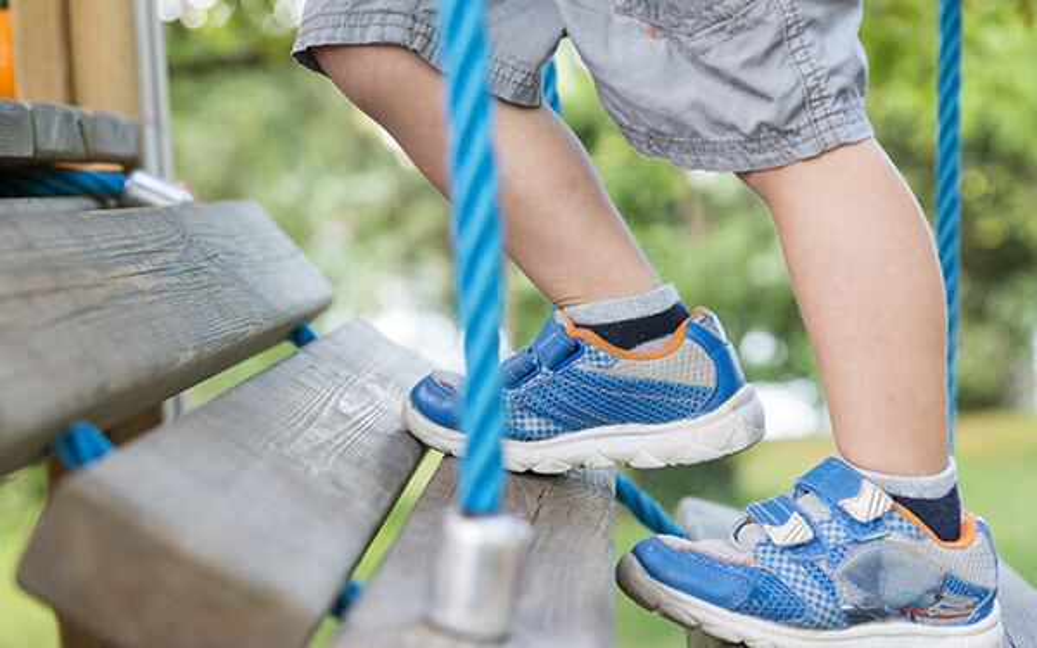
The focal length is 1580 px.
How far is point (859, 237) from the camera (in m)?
0.747
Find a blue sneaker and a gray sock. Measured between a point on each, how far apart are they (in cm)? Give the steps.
Blue sneaker: pixel (605, 403), depth ~ 81.2 cm
Gray sock: pixel (633, 318), depth ~ 82.0 cm
Gap across the image ~ 4.6 cm
Depth gap = 82.0 - 81.2 = 0.8 cm
Straight-line distance = sqrt(gap across the image**2 + depth gap**2) = sqrt(4.6**2 + 0.8**2) = 4.7 cm
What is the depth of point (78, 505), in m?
0.583
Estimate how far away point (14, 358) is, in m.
0.618
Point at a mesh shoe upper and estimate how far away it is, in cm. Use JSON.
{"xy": [833, 559], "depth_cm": 75.7}
